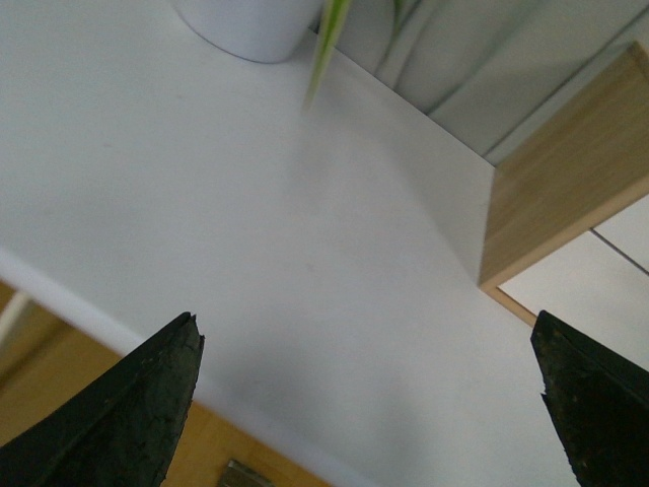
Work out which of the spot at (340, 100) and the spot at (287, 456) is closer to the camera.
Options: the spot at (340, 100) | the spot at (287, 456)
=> the spot at (287, 456)
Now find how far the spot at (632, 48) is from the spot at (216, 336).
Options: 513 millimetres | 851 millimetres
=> 513 millimetres
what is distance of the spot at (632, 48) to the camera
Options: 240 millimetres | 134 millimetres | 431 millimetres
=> 431 millimetres
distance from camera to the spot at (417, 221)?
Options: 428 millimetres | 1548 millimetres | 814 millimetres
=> 428 millimetres
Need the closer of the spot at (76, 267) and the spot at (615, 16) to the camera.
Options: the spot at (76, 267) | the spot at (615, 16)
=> the spot at (76, 267)
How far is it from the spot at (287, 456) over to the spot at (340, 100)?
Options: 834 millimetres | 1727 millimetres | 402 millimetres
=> 402 millimetres
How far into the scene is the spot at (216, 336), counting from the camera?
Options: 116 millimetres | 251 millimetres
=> 251 millimetres
